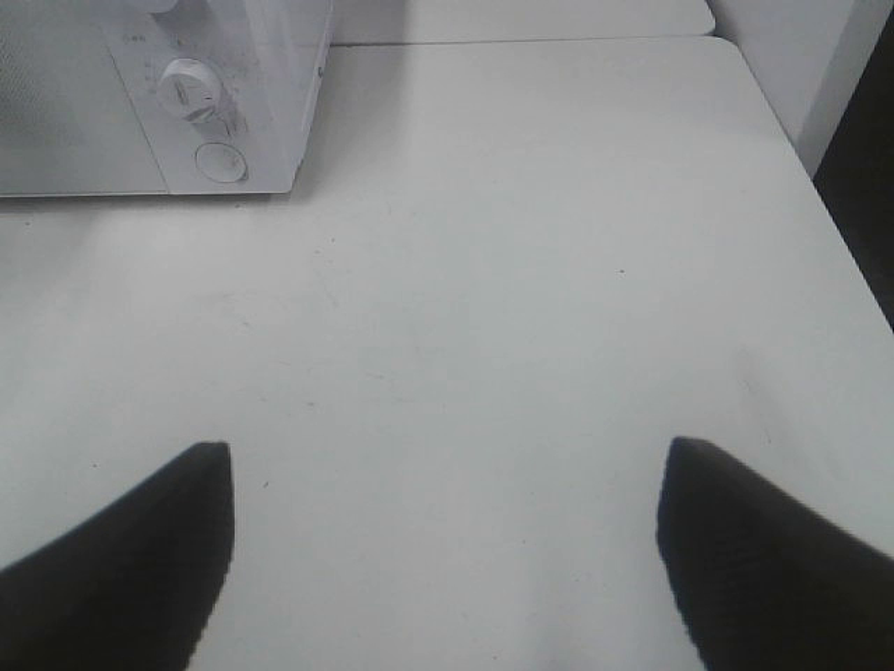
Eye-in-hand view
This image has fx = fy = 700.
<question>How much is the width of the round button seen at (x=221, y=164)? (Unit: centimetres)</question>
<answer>3.5 centimetres</answer>
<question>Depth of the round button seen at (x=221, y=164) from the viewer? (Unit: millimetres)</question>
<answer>503 millimetres</answer>
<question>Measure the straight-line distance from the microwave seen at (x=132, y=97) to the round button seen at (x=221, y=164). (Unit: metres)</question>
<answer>0.070 metres</answer>
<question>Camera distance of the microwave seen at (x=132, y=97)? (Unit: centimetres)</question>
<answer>46.3 centimetres</answer>
